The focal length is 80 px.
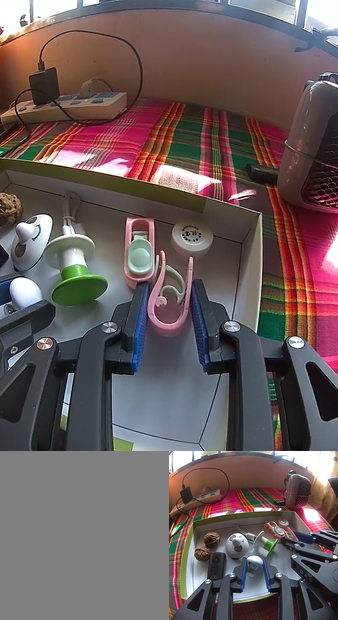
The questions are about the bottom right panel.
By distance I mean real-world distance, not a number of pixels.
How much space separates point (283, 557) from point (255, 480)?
410 mm

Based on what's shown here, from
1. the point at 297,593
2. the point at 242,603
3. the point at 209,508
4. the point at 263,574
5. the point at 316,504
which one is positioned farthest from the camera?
the point at 316,504

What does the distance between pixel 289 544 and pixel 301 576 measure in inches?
2.50

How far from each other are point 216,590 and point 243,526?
13.9cm

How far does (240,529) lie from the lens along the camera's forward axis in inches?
6.27

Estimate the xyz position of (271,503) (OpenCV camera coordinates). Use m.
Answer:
(0.068, -0.122, 0.277)

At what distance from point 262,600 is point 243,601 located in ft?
0.146

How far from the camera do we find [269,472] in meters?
0.334

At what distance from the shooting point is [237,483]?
0.351 meters

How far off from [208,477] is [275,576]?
0.455 meters

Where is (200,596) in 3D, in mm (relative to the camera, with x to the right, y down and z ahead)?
(-49, 54, 44)

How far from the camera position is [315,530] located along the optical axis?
0.199 metres

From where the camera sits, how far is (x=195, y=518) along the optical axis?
0.195 m

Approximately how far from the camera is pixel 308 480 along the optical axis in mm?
183

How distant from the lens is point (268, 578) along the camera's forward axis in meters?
0.073

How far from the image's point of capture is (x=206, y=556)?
0.108 meters

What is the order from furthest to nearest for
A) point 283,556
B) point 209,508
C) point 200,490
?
point 200,490
point 209,508
point 283,556

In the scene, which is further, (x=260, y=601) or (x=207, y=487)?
(x=207, y=487)

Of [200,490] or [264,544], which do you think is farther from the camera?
[200,490]

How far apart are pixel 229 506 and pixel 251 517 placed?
115mm

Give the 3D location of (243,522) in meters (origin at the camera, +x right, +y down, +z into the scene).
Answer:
(-0.022, -0.028, 0.172)

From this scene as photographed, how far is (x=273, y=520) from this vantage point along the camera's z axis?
187 mm

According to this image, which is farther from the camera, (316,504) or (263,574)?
(316,504)
